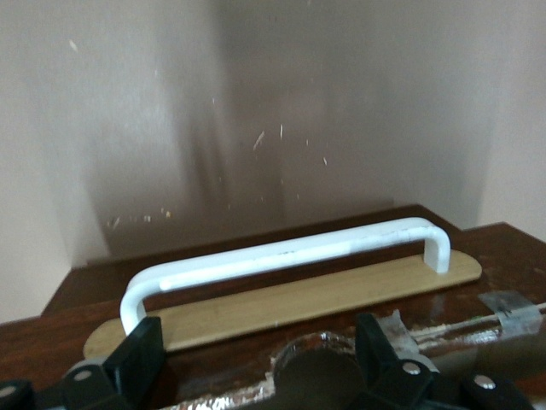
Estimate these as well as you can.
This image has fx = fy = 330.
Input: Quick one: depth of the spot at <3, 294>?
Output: 11.4 in
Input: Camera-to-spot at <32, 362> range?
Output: 6.2 in
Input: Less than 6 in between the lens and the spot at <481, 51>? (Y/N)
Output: N
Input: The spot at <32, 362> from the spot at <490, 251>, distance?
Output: 10.1 in
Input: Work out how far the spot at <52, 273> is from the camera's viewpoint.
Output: 11.5 in
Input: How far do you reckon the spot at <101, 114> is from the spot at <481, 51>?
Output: 13.1 in
